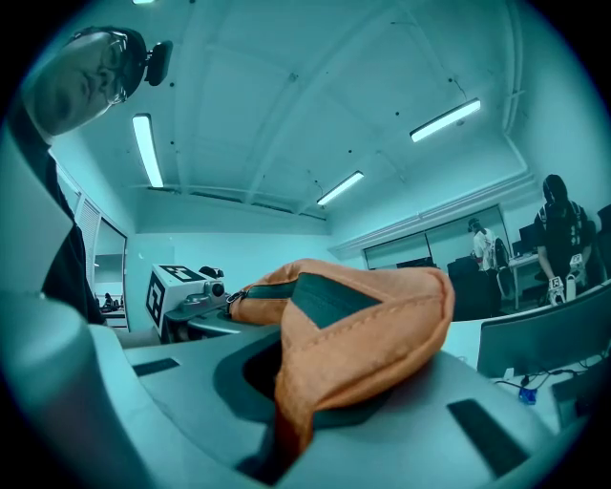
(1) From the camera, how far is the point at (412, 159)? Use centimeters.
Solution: 251.1cm.
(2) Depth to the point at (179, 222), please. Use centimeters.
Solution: 235.1cm.
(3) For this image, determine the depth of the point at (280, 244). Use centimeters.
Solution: 351.4cm.
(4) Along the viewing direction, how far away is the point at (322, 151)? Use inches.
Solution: 95.0in.
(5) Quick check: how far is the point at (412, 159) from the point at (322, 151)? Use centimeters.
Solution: 208.1cm.
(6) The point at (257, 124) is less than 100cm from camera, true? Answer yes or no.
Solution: No.
